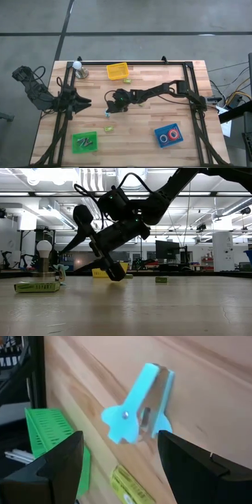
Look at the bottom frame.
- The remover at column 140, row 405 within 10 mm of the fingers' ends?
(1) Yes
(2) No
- (2) No
